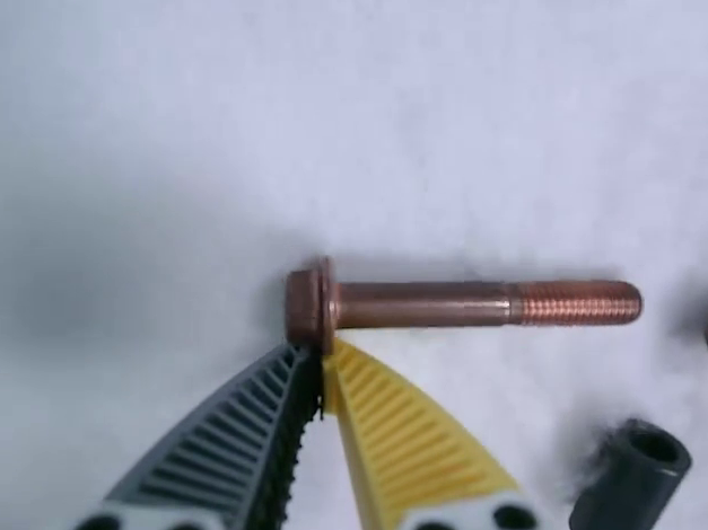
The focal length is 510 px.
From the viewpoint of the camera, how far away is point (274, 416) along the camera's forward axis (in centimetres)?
9.6

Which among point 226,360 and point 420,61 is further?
point 226,360

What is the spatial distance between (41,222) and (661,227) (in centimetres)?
13.2

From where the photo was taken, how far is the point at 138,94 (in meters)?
0.10

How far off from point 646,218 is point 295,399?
8.3 cm

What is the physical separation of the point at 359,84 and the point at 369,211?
25mm

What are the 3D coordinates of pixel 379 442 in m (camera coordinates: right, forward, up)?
(0.005, 0.095, -0.033)

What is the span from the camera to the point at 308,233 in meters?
0.11

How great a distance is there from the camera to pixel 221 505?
0.257ft

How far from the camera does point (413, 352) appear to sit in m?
0.12

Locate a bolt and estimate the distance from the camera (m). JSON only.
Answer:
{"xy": [468, 302], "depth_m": 0.109}

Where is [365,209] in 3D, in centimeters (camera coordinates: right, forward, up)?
(0.2, 10.7, 1.2)

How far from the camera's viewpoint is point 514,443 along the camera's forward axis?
0.441 ft

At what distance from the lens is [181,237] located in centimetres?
11.0

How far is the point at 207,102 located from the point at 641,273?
0.10 metres

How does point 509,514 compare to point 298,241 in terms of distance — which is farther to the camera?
point 298,241

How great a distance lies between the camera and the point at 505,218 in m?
0.11
